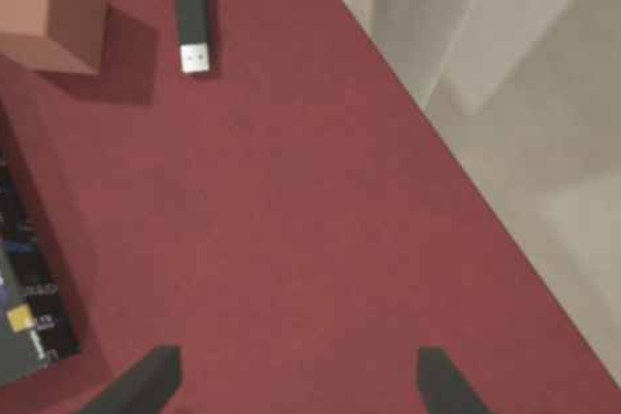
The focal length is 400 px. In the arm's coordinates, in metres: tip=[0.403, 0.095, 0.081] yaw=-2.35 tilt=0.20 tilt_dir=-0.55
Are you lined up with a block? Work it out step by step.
Block: pixel (52, 33)
Spot straight below the gripper: (318, 326)
Error right in the image ≈ -0.108 m
Error up in the image ≈ 0.125 m
Image right, in the arm's axes = (cos(yaw), sin(yaw)) = (cos(-2.35), sin(-2.35)) = (-0.703, -0.711)
Image up, in the arm's axes = (-sin(yaw), cos(yaw)) = (0.711, -0.703)
Move = error right · image right + error up · image up = -0.108 · (-0.703, -0.711) + 0.125 · (0.711, -0.703) = (0.165, -0.011) m
Goal = tip + move = (0.403, 0.095) + (0.165, -0.011) = (0.568, 0.084) m
Distance to move = √(0.165² + (-0.011)²) = 0.165 m
Lined up (within 0.02 m)? 0.165 ≥ 0.02, so no
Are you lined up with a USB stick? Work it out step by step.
USB stick: pixel (194, 35)
Spot straight below the gripper: (318, 326)
Error right in the image ≈ -0.058 m
Error up in the image ≈ 0.137 m
Image right, in the arm's axes = (cos(yaw), sin(yaw)) = (cos(-2.35), sin(-2.35)) = (-0.703, -0.711)
Image up, in the arm's axes = (-sin(yaw), cos(yaw)) = (0.711, -0.703)
Move = error right · image right + error up · image up = -0.058 · (-0.703, -0.711) + 0.137 · (0.711, -0.703) = (0.138, -0.055) m
Goal = tip + move = (0.403, 0.095) + (0.138, -0.055) = (0.541, 0.040) m
Distance to move = √(0.138² + (-0.055)²) = 0.149 m
Lined up (within 0.02 m)? 0.149 ≥ 0.02, so no
